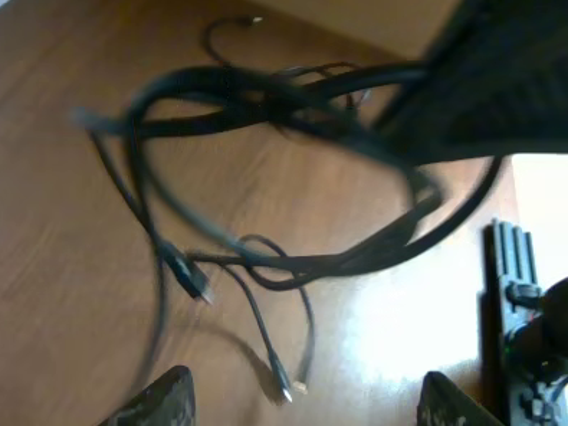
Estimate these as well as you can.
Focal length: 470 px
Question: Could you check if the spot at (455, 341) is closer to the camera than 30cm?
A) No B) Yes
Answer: A

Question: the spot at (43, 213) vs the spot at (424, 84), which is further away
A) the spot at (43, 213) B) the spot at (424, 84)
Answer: A

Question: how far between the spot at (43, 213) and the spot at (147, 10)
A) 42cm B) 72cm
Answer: A

